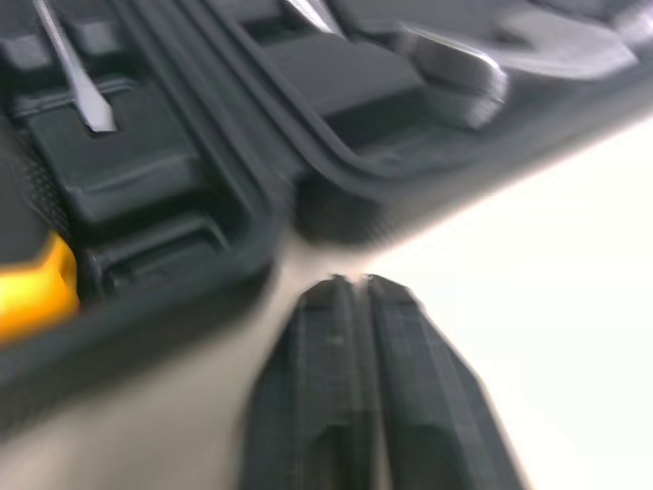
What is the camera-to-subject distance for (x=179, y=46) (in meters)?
0.115

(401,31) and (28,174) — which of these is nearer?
(28,174)

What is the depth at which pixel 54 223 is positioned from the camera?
84 mm

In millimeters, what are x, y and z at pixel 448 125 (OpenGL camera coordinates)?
(38, 37, -123)

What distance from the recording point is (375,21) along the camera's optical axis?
13.4 cm

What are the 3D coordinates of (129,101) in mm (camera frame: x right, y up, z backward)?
(-54, 40, -109)

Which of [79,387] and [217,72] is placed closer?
[79,387]

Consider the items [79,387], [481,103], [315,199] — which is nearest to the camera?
[79,387]

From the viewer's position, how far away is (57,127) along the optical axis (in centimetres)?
10.2

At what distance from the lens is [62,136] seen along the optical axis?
0.100 m

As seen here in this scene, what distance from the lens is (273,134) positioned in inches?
3.97

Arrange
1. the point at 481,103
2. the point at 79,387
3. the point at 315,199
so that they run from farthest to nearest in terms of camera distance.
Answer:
the point at 481,103 → the point at 315,199 → the point at 79,387

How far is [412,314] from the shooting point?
0.249 feet

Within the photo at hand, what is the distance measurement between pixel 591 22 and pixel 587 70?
3.3cm

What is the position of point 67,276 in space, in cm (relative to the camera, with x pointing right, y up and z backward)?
(-5.0, -0.6, -7.8)

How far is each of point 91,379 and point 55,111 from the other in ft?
0.241

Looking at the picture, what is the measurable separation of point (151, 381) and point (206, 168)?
50 mm

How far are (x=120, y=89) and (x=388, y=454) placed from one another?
0.116m

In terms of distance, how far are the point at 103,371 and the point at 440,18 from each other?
0.477 ft

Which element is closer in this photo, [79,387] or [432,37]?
[79,387]

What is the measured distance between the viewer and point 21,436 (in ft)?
0.254

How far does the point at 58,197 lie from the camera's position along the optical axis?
9.1cm

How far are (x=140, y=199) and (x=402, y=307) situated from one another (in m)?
0.066
